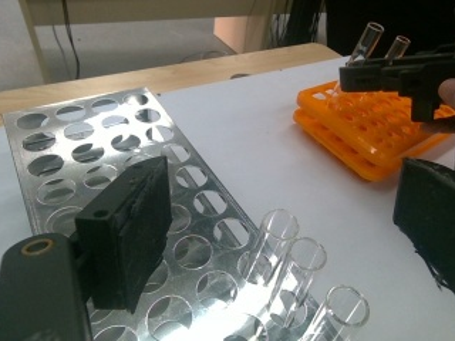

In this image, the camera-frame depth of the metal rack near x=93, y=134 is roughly 8.3 inches.
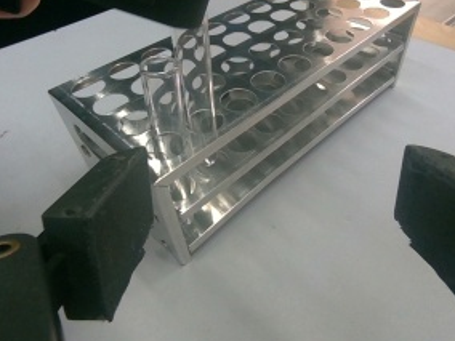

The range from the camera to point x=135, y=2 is 4.3 inches.
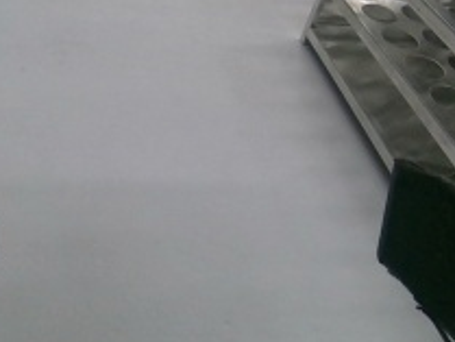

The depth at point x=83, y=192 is 7.7 inches.
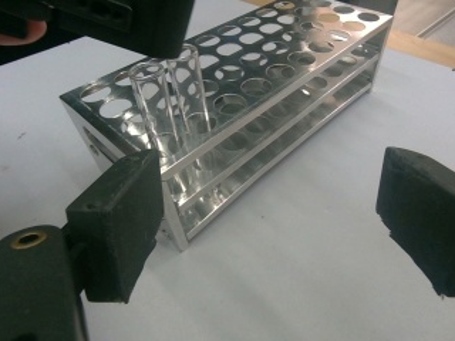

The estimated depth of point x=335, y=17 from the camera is 9.9 inches.
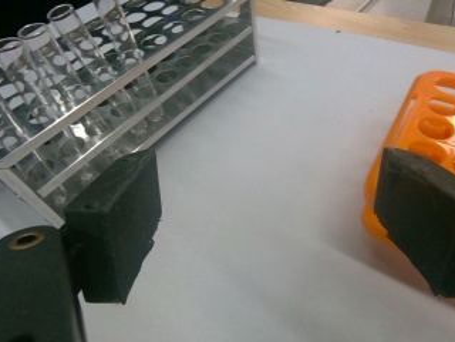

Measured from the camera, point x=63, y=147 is 8.2 inches away.
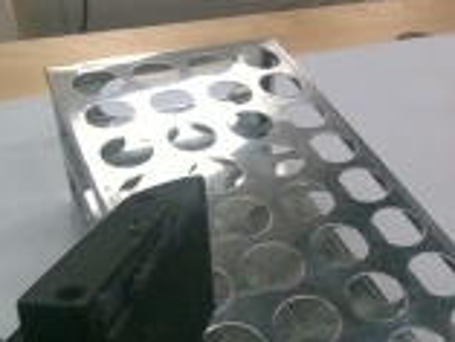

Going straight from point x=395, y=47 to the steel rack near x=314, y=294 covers 12.5 inches.
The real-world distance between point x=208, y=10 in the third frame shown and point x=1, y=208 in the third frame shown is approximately 8.1 inches.
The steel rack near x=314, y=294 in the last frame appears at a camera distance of 7.3 inches.
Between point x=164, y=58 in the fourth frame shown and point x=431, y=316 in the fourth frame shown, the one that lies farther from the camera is point x=431, y=316 in the fourth frame shown.
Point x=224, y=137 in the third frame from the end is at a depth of 6.7 inches.
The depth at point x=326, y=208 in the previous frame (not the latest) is 7.9 inches.
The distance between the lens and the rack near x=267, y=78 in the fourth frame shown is 7.7 inches.
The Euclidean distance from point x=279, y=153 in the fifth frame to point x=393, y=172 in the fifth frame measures 6.0 inches.
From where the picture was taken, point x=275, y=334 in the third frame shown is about 7.0 inches away.
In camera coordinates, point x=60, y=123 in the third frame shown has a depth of 8.7 inches.
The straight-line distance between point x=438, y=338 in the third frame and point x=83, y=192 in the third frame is 5.9 inches.
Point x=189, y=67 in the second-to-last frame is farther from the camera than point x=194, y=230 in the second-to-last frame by 2.1 inches.
